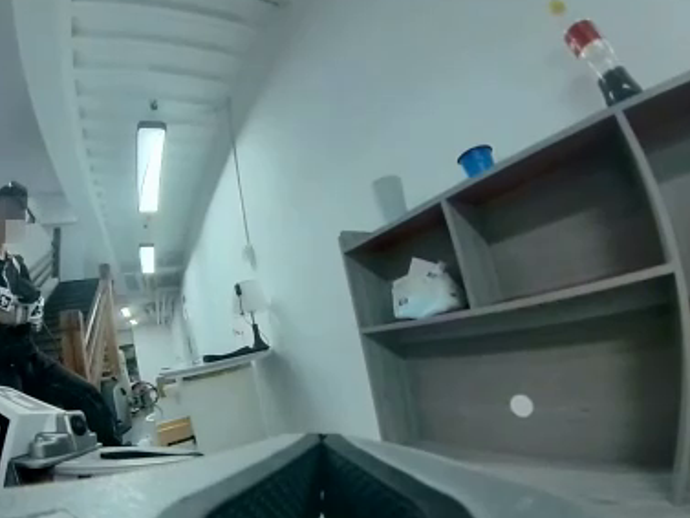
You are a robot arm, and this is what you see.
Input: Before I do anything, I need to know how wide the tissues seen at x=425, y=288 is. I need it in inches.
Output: Somewhere near 5.4 in.
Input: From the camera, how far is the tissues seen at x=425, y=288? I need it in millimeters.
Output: That's 572 mm.
